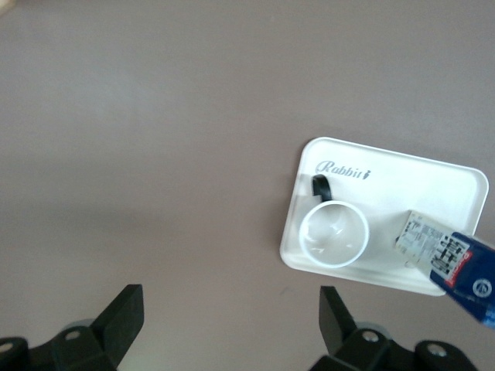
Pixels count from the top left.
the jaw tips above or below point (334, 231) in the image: Below.
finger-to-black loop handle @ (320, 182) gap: 28.6 cm.
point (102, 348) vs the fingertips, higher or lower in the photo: Lower.
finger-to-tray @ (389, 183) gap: 40.7 cm.
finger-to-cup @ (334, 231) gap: 36.5 cm.
